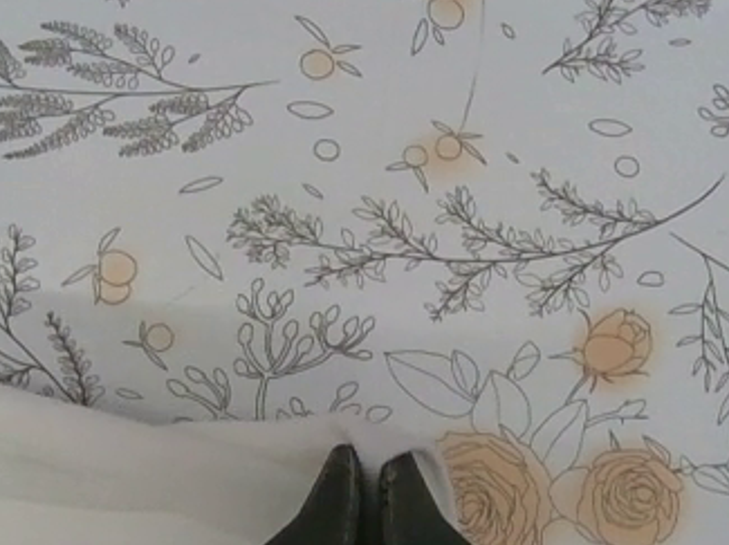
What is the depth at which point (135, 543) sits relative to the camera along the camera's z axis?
22.0 cm

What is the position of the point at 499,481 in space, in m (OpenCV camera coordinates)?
(0.034, 0.053, 0.219)

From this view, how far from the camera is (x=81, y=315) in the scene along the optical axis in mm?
220

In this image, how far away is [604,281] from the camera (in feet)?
0.753

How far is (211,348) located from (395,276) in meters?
0.050

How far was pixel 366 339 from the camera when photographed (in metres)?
0.223

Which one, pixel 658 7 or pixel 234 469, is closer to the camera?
pixel 234 469

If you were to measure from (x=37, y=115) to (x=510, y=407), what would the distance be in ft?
0.462

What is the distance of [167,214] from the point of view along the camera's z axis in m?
0.226

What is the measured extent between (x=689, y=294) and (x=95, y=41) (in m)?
0.167

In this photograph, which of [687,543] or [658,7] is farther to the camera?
[658,7]

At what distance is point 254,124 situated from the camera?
231 millimetres

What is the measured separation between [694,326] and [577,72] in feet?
0.242

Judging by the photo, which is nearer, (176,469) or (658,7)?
(176,469)

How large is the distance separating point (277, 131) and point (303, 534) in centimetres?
14.8

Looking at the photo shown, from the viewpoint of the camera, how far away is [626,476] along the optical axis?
222 millimetres

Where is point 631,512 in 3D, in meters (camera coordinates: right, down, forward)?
(0.069, 0.062, 0.220)

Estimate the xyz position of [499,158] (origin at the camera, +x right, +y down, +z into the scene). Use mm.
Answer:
(35, -29, 233)

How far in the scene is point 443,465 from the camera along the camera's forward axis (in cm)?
21.9

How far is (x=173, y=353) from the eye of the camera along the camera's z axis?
0.220 meters

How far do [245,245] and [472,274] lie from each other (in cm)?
5.8
